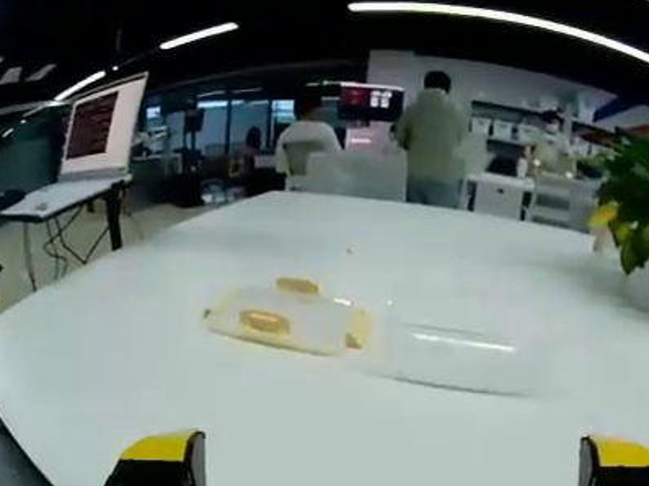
From where this photo was taken, how far away is the spot at (198, 224)?
A) 30cm
B) 87cm
C) 51cm
B
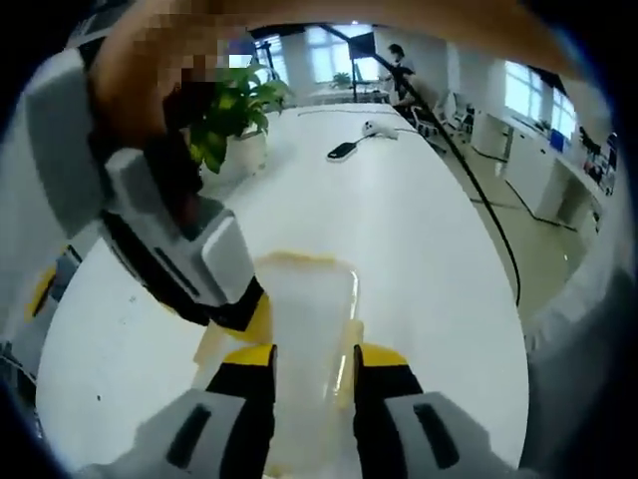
From where this photo was taken, how far away is the spot at (469, 130)?
A) 774cm
B) 234cm
C) 425cm
B
